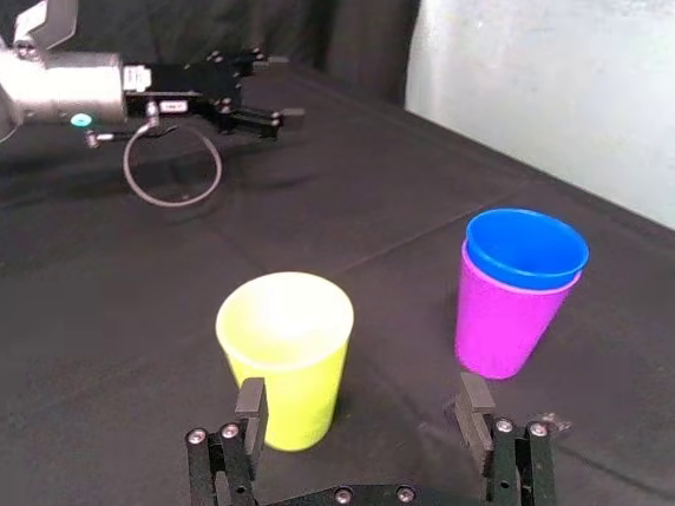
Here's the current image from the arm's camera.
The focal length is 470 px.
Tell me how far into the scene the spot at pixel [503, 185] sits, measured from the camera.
Approximately 498 millimeters.
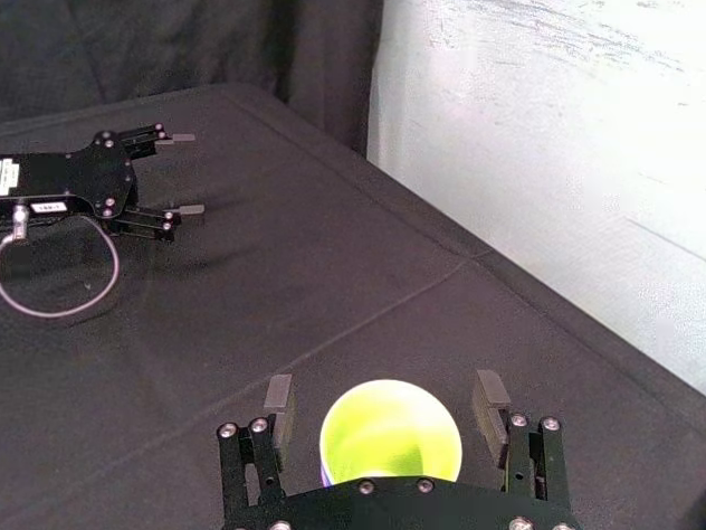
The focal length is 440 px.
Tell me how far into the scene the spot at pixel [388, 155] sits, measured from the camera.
Approximately 1010 millimeters.
